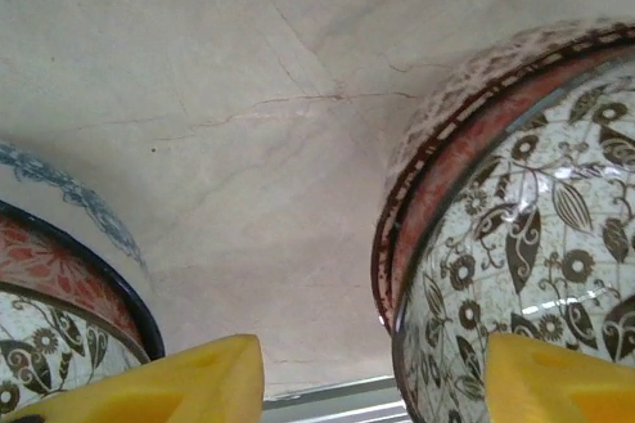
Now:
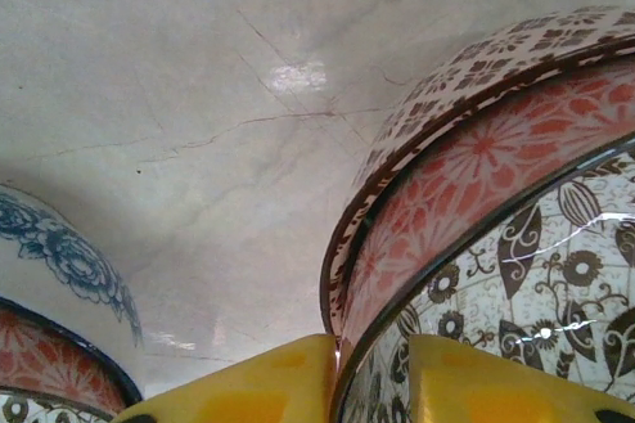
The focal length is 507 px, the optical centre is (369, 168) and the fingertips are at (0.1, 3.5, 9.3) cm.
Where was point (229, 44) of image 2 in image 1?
[256, 26]
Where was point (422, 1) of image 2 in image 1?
out of view
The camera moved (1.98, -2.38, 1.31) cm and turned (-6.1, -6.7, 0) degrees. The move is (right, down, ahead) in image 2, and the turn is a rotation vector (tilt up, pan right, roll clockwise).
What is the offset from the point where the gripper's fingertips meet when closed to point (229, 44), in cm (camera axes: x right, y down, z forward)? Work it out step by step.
In image 1: (256, 26)
Lens distortion: small
Without the rotation = (256, 26) rotated by (6.1, 6.7, 0) degrees = (314, -31)
Disparity in x = 314 − 229 = 85 px
Pixels from centre = 314 − 369 = -55 px
Depth = (focal length × move right − pixels from centre × move ahead) / disparity = (507 × 1.98 − (-55) × 1.31) / 85 = (1003.86 − (-72.05)) / 85 = 1075.91 / 85 = 12.7 cm
Right of the camera = (x − centre x) × depth / focal length = (229 − 369) × 12.7 / 507 = -3.5 cm
Down from the camera = (y − centre y) × depth / focal length = (44 − 168) × 12.7 / 507 = -3.1 cm
Offset = (right, down, depth) − fingertips = (-3.5, -3.1, 12.7) − (0.1, 3.5, 9.3) = (-3.6, -6.6, 3.4) cm
Would closing now pinch that exact spot? no
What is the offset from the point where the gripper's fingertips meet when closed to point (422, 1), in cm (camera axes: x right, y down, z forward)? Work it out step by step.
In image 1: out of view, so can't triangulate
Estimated depth ≈ 12.3 cm
Right of the camera = (x − centre x) × depth / focal length = (422 − 369) × 12.3 / 507 = 1.3 cm
Down from the camera = (y − centre y) × depth / focal length = (1 − 168) × 12.3 / 507 = -4.1 cm
Offset = (right, down, depth) − fingertips = (1.3, -4.1, 12.3) − (0.1, 3.5, 9.3) = (1.2, -7.6, 3.0) cm
Would closing now pinch that exact spot? no
